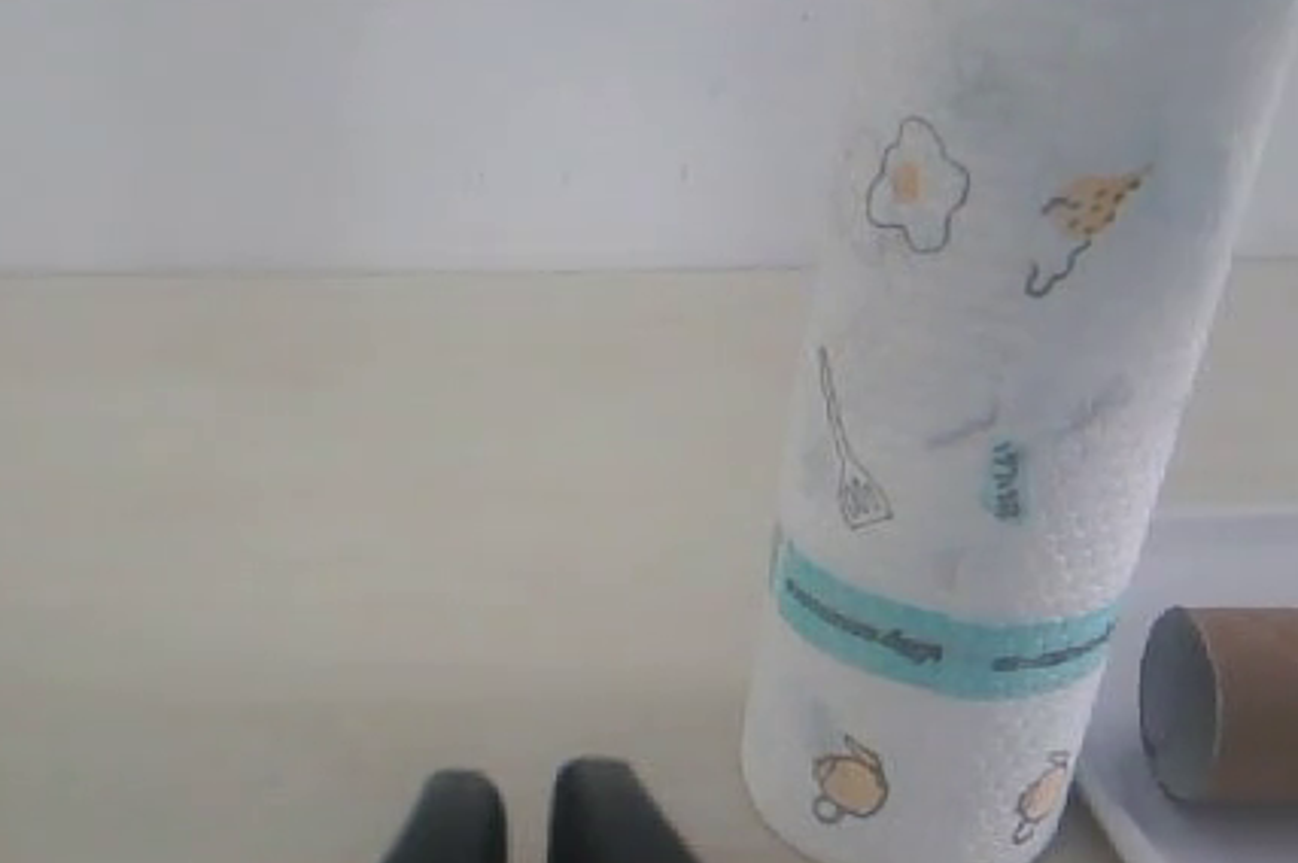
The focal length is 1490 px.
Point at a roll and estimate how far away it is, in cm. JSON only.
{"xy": [1019, 399], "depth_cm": 29.5}
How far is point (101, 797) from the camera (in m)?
0.384
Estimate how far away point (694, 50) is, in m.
0.633
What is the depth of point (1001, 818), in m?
0.354
